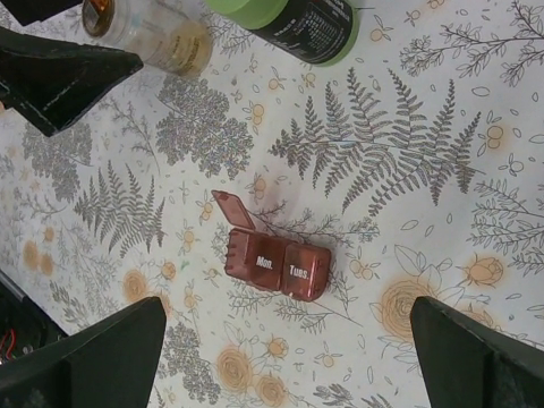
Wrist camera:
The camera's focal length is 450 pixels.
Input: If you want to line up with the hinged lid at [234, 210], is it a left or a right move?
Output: That's left.
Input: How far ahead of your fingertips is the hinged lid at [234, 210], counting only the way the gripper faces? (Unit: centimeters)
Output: Close to 15.6 centimeters.
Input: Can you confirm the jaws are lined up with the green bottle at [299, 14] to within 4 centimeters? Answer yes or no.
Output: Yes.
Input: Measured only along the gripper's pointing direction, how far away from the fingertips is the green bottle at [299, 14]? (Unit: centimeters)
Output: Approx. 19.0 centimeters.
